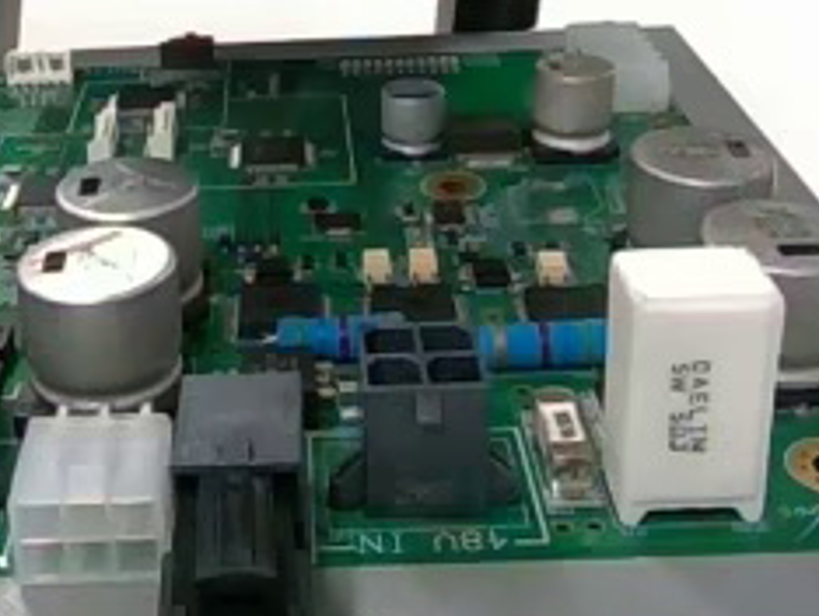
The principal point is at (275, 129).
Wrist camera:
Q1. Output the position of the white block component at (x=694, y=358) relative to the camera: x, y, z in cm, axes x right, y down, z forward.
A1. (3.9, 2.2, 12.8)

